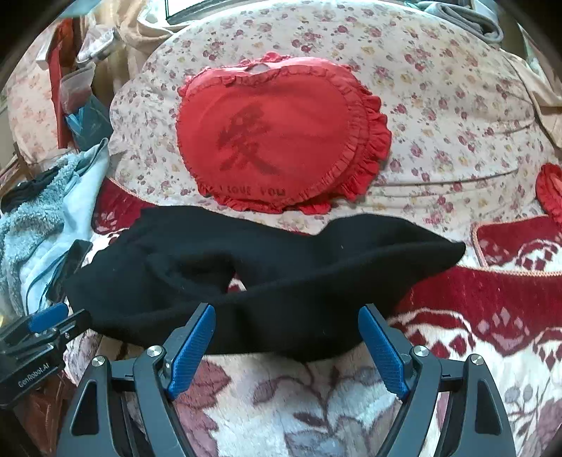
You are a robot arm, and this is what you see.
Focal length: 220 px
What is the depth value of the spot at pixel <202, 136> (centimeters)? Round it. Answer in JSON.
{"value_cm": 34}

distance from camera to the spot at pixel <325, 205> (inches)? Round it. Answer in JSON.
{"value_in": 16}

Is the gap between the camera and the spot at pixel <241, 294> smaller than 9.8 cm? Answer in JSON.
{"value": false}

